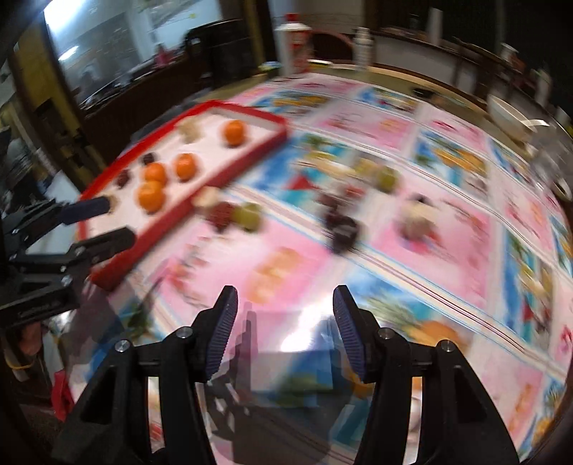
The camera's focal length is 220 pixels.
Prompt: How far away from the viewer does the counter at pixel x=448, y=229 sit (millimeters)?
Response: 176 millimeters

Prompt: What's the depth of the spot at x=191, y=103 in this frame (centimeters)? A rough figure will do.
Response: 40 centimeters

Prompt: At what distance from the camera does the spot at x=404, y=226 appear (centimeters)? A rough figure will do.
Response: 18 centimeters

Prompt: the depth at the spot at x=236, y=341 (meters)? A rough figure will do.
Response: 0.15 meters

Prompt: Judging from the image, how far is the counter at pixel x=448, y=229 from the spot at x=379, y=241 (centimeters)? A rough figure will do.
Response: 8 centimeters

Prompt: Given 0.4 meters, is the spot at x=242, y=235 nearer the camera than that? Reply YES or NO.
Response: YES

